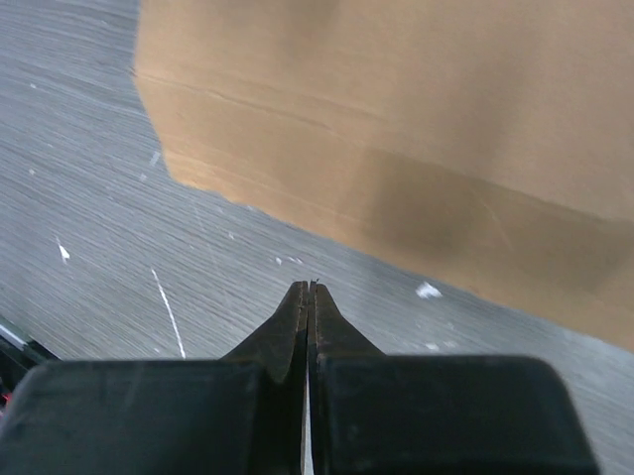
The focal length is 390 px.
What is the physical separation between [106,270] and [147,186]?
0.079m

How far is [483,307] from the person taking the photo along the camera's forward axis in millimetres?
179

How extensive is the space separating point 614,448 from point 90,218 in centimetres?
33.4

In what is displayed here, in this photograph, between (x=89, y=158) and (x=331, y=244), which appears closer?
(x=331, y=244)

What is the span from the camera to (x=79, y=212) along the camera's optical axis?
0.288m

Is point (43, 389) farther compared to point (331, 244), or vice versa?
point (331, 244)

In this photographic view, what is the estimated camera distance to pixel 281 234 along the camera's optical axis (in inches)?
8.60

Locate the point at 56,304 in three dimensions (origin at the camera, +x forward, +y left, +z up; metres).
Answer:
(0.320, 0.219, -0.057)

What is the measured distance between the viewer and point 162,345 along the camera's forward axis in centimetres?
27.3

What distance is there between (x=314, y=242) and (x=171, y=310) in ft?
0.398

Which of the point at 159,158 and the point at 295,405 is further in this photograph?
the point at 159,158

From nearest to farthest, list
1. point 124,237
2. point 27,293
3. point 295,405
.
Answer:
point 295,405
point 124,237
point 27,293

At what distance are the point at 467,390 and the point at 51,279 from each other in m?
0.368

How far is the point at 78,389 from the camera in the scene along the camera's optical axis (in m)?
0.033

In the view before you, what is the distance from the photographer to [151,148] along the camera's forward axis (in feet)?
0.815

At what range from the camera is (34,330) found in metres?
0.340

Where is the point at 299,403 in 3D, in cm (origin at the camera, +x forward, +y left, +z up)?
(6.6, 0.3, -2.8)

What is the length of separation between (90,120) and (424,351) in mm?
263

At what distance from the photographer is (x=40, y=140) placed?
29.5 centimetres

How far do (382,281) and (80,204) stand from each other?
23.2 centimetres

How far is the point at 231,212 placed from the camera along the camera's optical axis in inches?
9.07

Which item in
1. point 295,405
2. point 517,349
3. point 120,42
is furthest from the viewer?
point 120,42

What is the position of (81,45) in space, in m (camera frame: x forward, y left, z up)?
(0.261, 0.159, 0.130)
